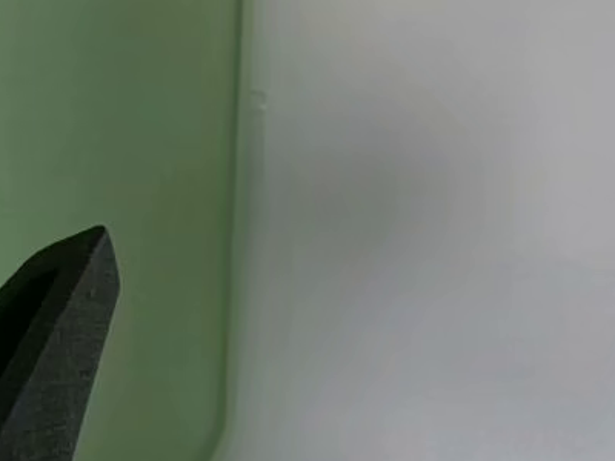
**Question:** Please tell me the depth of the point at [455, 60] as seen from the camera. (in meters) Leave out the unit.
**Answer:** 0.334

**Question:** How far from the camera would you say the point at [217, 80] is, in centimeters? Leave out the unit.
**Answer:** 33.9

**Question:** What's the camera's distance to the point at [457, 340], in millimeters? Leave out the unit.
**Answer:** 320

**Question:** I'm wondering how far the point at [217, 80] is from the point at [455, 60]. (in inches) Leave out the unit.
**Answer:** 3.1

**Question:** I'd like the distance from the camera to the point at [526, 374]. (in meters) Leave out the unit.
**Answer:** 0.316

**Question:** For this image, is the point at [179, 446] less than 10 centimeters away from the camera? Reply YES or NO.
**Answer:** NO

